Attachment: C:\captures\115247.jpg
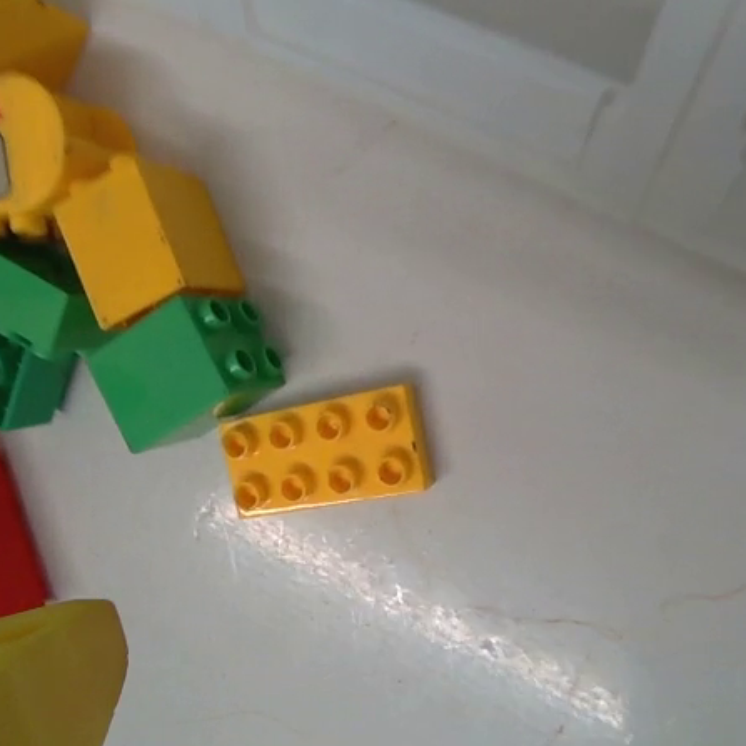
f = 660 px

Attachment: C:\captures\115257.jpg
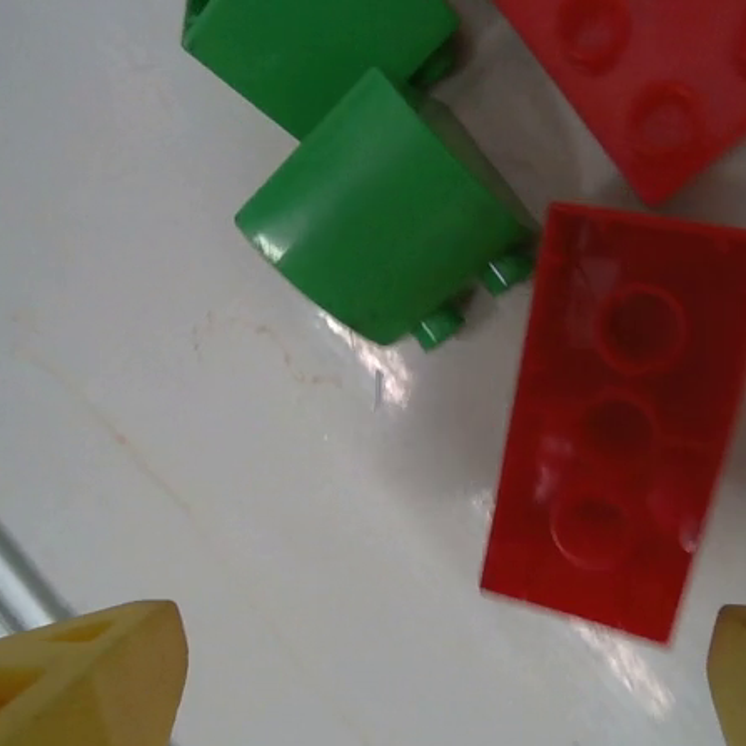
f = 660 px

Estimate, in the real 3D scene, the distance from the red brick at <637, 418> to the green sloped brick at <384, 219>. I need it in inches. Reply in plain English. Looks like 1.9 inches.
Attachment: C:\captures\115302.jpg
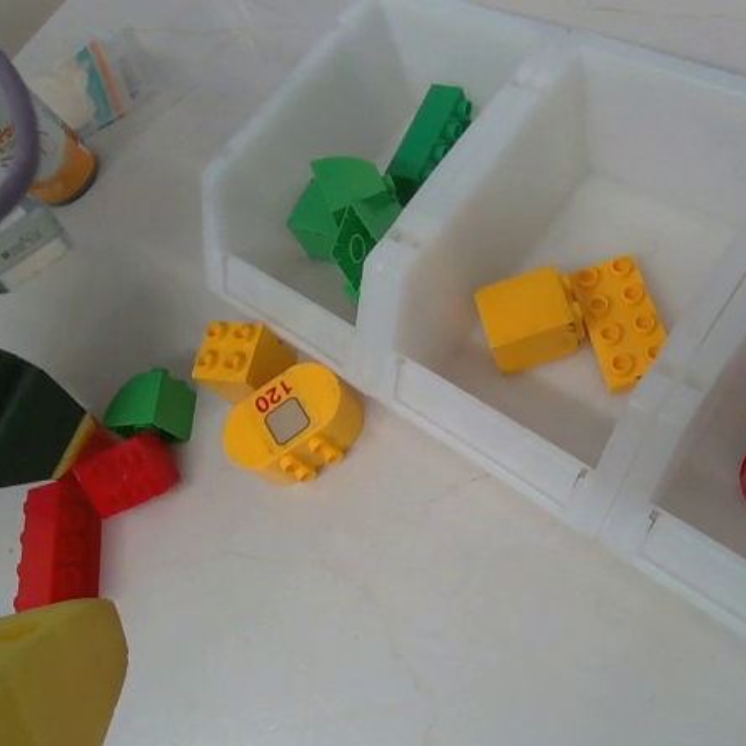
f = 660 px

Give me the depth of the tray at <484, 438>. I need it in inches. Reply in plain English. It's about 10.6 inches away.
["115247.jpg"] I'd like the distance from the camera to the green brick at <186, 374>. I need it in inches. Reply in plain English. The depth is 7.2 inches.
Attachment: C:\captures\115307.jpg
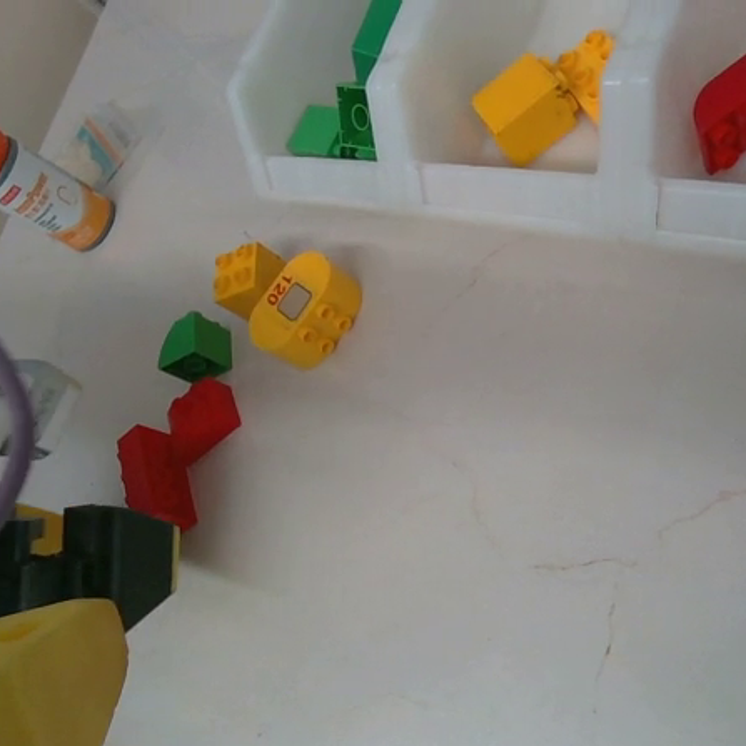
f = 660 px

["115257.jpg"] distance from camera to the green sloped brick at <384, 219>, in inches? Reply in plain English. Maybe 3.8 inches.
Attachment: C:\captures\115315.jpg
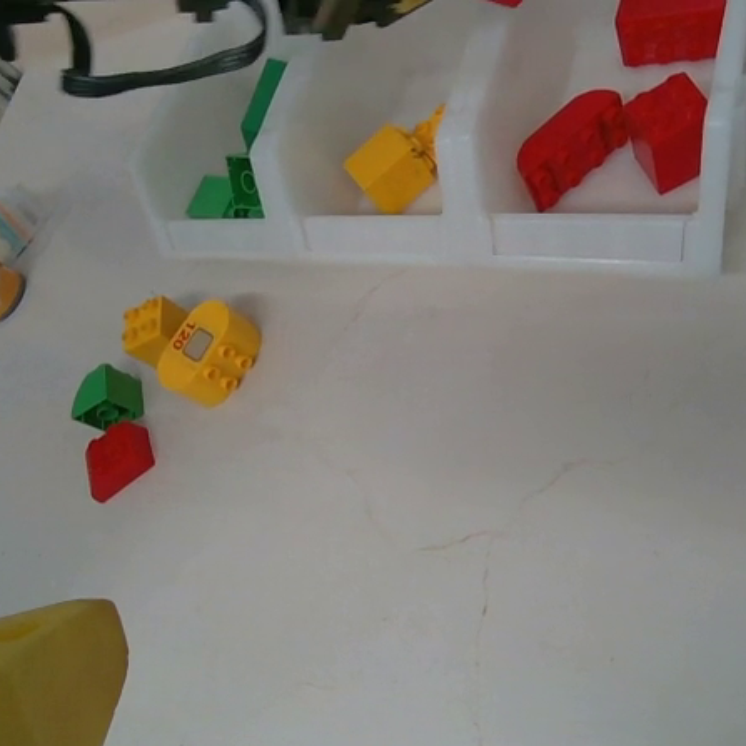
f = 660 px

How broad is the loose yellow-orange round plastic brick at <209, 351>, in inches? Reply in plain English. That'd be about 2.0 inches.
